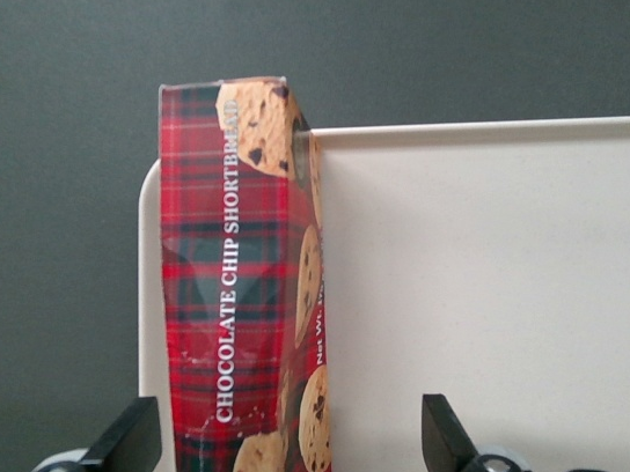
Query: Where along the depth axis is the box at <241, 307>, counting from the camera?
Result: 12.7cm
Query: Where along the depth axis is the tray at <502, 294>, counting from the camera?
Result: 20.4cm
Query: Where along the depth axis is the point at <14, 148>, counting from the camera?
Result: 22.9cm
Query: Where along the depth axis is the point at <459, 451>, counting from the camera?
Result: 11.0cm
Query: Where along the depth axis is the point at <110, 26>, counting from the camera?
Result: 23.1cm
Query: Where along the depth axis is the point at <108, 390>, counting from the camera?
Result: 21.5cm
